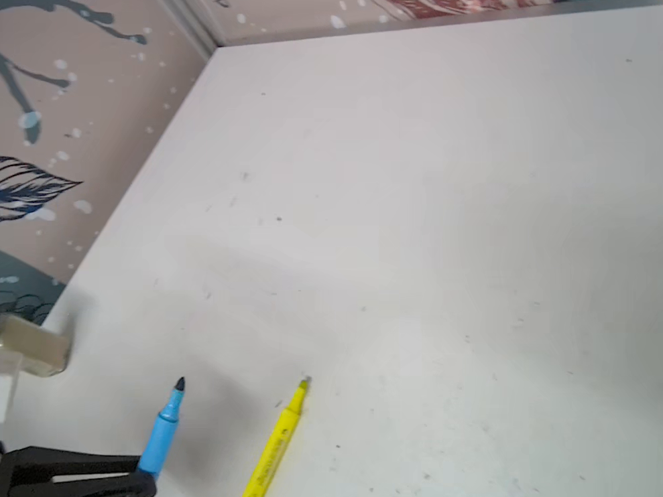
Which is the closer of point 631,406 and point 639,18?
point 631,406

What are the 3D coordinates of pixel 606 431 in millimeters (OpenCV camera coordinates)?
(163, 103, 270)

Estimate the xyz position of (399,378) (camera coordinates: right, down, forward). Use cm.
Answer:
(5.2, 9.4, 34.4)

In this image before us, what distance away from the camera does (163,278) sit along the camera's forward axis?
1.769 ft

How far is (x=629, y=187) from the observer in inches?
13.27

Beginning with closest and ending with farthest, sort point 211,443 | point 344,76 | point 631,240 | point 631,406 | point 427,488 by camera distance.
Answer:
point 631,406 → point 427,488 → point 631,240 → point 211,443 → point 344,76

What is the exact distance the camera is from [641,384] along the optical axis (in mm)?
274

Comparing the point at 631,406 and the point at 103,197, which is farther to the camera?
the point at 103,197

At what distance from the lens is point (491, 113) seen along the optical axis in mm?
428

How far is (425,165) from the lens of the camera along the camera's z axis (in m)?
0.434

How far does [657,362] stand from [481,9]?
0.408 meters

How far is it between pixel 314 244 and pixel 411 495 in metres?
0.231

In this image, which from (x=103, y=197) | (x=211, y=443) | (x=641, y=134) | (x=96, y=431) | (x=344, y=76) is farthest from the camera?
(x=103, y=197)

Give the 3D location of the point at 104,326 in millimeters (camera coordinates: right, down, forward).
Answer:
(-285, 93, 550)

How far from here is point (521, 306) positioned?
1.081ft

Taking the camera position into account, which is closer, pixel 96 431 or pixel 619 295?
pixel 619 295

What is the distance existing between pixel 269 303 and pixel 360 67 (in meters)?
0.292

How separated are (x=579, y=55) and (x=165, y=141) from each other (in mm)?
554

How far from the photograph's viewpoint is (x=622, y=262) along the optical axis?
12.33 inches

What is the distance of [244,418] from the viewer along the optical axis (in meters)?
0.390

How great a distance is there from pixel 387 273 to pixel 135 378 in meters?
0.298

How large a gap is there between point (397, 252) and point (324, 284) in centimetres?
7.3

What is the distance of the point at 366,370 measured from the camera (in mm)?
360
